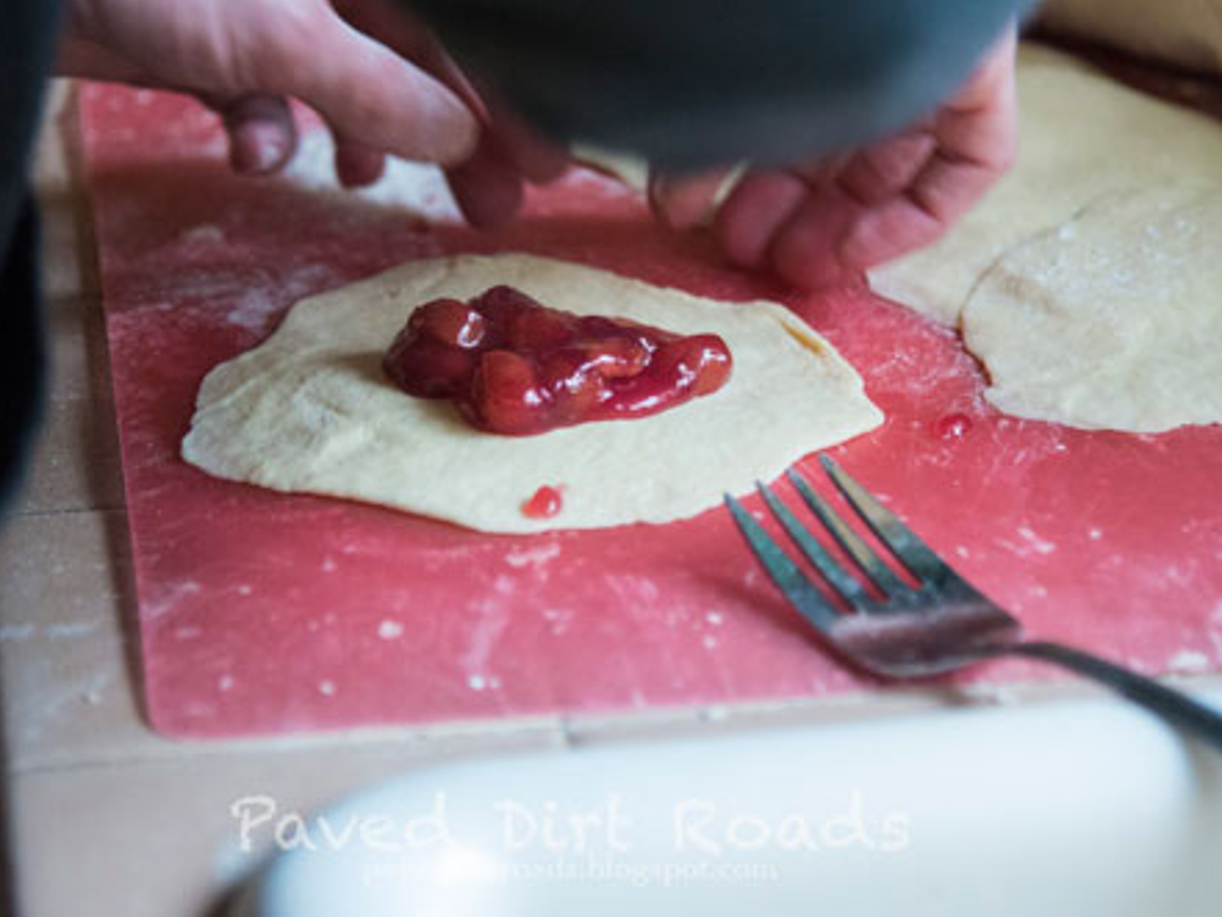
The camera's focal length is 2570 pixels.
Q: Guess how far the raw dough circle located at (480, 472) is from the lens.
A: Its depth is about 568 mm.
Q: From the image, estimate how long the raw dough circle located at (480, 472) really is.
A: Roughly 154 mm at its longest.
